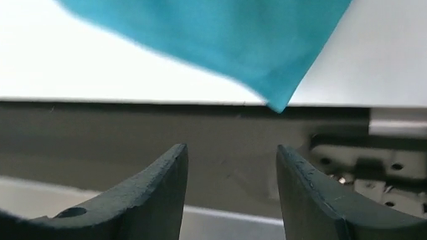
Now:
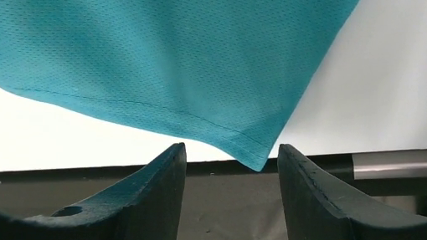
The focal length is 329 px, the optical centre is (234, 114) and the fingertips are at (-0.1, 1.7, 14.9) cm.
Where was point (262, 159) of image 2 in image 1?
[284, 101]
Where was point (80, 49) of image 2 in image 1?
out of view
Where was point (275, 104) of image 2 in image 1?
[303, 45]
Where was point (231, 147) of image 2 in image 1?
[258, 87]
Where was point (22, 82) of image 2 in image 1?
[86, 2]
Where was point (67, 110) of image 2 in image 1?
[120, 34]
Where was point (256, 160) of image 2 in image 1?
[279, 102]
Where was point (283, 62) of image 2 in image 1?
[312, 5]
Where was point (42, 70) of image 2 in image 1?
out of view
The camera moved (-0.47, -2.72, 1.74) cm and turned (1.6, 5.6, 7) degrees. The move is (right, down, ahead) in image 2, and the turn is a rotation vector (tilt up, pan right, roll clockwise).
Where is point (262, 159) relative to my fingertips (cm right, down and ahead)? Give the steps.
Match in image 1: (284, 101)
Lens distortion: small
Without the rotation = (284, 101) rotated by (-1.6, -5.6, -7) degrees = (250, 106)
Disparity in y = 106 - 159 = -53 px
Pixels from centre = 106 - 114 = -8 px
Depth = (focal length · move down - pixels from centre · move ahead) / disparity = (329 · (-2.72) - (-8) · 1.74) / (-53) = (-894.88 - (-13.92)) / (-53) = -880.96 / (-53) = 16.6 cm
Right of the camera = (x - centre x) · depth / focal length = (262 - 234) · 16.6 / 329 = 1.4 cm
Down from the camera = (y - centre y) · depth / focal length = (159 - 114) · 16.6 / 329 = 2.3 cm
Offset = (right, down, depth) - fingertips = (1.4, 2.3, 16.6) - (-0.1, 1.7, 14.9) = (1.5, 0.6, 1.7) cm
Between the fingers? maybe
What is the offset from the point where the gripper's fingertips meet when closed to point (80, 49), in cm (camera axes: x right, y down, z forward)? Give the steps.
Match in image 1: out of view, so can't triangulate
Estimated depth ≈ 13.4 cm
Right of the camera = (x - centre x) · depth / focal length = (80 - 234) · 13.4 / 329 = -6.3 cm
Down from the camera = (y - centre y) · depth / focal length = (49 - 114) · 13.4 / 329 = -2.6 cm
Offset = (right, down, depth) - fingertips = (-6.3, -2.6, 13.4) - (-0.1, 1.7, 14.9) = (-6.2, -4.3, -1.5) cm
Between the fingers? no
